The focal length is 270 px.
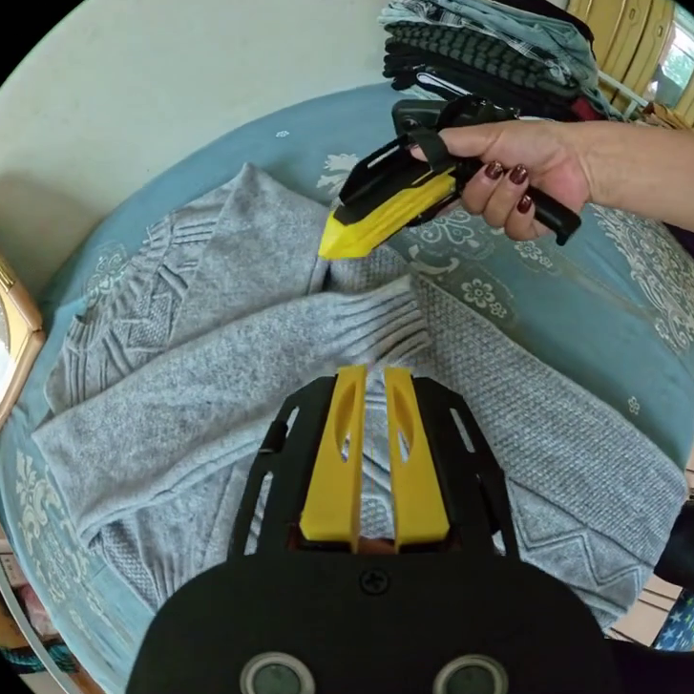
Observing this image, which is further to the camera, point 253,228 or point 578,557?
point 253,228

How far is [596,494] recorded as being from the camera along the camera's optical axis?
0.675 ft

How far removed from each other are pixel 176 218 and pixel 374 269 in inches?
14.69

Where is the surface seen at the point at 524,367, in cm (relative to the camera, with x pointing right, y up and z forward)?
(21.1, -1.9, 27.5)

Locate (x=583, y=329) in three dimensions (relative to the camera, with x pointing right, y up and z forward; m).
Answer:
(0.344, 0.037, 0.298)

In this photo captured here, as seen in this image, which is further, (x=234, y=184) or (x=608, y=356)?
(x=234, y=184)

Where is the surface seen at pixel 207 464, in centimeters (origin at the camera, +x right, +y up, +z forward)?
(-16.0, -12.6, 26.2)

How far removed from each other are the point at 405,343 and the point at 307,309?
4.71 inches

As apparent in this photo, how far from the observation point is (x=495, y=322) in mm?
314

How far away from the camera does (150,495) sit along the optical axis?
0.25 meters

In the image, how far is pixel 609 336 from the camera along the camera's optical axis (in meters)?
0.29

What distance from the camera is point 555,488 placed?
22.0cm

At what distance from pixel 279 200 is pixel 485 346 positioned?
1.195 ft

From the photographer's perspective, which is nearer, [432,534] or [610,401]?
[432,534]

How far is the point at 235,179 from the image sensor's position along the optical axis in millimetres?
435

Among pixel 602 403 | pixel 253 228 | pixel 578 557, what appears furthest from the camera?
pixel 253 228

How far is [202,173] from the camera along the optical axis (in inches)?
19.00

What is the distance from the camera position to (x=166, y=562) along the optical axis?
0.704 ft

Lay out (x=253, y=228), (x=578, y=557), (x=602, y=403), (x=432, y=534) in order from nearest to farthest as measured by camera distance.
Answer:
(x=432, y=534), (x=578, y=557), (x=602, y=403), (x=253, y=228)

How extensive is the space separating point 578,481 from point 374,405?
272mm

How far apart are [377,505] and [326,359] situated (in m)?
0.16

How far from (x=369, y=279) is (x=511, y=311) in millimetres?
194

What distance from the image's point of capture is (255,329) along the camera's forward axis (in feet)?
1.04
